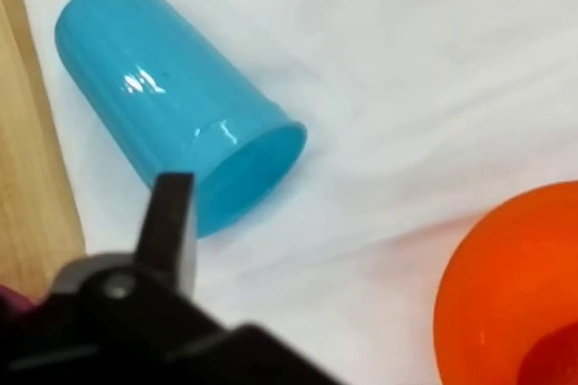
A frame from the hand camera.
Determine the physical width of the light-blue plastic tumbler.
About 62mm across.
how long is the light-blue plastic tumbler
Roughly 131mm at its longest.
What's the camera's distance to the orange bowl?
Around 338mm.
